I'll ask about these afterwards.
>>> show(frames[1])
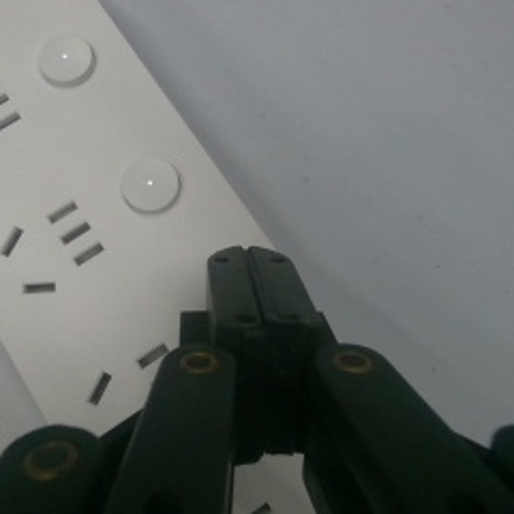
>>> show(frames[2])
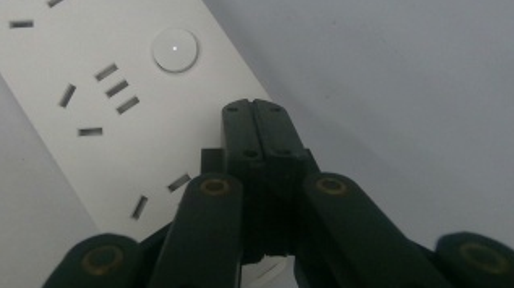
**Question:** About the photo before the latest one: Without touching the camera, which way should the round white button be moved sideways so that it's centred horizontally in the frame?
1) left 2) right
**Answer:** 2

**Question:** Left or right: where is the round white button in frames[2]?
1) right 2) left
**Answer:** 2

